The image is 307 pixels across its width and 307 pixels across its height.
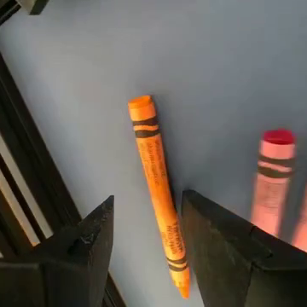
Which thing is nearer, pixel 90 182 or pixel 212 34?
pixel 212 34

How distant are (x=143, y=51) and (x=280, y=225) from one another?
78mm

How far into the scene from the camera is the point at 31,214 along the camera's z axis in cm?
13.4

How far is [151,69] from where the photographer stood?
98mm

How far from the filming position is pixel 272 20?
0.263 ft

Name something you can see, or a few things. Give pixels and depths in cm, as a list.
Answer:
- orange crayon (157, 193): 10.8 cm

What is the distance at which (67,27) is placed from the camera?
0.102 m

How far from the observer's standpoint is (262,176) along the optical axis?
0.093m

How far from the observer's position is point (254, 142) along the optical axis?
0.096 m

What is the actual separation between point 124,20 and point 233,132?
0.174ft

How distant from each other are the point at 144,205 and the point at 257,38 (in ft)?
0.255

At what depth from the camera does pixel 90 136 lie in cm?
11.9

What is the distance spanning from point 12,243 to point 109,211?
109mm

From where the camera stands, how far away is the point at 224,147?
0.100m

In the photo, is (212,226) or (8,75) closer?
(212,226)

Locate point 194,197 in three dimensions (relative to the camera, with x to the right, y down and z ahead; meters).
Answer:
(0.014, 0.015, 0.098)

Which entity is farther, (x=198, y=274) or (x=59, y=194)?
(x=59, y=194)

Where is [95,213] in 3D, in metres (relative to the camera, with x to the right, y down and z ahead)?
(-0.018, 0.018, 0.083)
